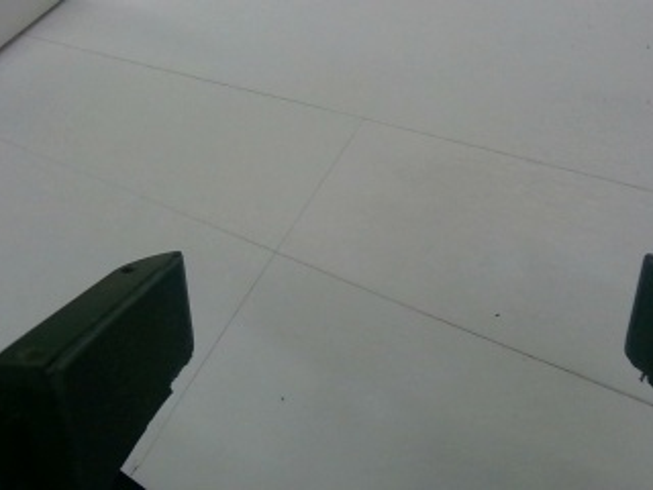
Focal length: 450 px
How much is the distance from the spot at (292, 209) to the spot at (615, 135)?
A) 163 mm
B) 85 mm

A

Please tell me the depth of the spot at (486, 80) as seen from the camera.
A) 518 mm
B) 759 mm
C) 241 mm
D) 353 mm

C

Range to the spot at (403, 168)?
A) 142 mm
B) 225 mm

B

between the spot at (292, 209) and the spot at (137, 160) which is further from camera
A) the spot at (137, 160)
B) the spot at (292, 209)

A

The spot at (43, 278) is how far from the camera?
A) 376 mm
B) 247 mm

B

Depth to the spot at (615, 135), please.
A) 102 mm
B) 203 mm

B

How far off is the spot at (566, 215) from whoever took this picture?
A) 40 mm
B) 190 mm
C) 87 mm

B

